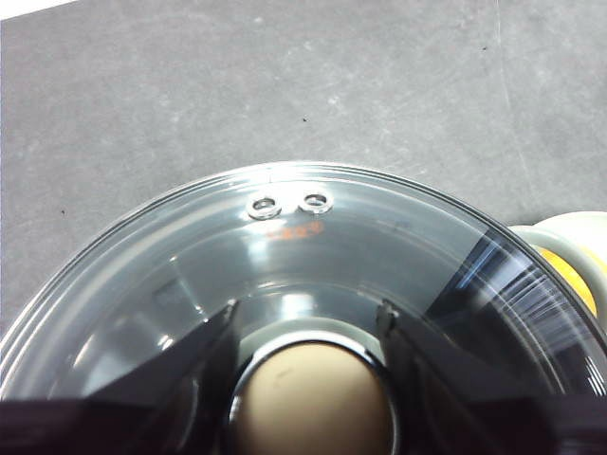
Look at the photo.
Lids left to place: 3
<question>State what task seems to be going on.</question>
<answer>Gripping a lid by its knob, perhaps to lift or place it.</answer>
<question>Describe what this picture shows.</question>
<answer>A close-up view from a gripper shows a clear, round lid with a tan knob between the dark fingers, above a grey surface, with a partly hidden pale and yellow object at the right.</answer>
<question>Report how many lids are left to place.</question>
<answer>3 lids</answer>
<question>what is distance between the knob seen at (308,403) and the spot at (400,416)
(Unit: centimeters) Round it.</question>
<answer>I get 2 centimeters.</answer>
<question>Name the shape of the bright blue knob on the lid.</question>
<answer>The knob is tan, not blue; it looks round.</answer>
